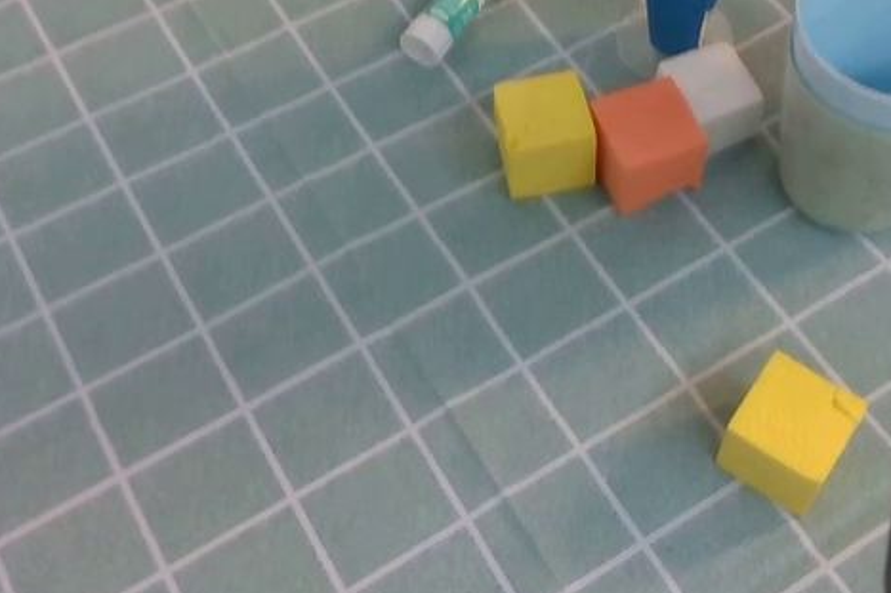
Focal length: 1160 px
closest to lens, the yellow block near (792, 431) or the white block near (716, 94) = yellow block
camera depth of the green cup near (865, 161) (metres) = 0.406
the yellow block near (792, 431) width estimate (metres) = 0.035
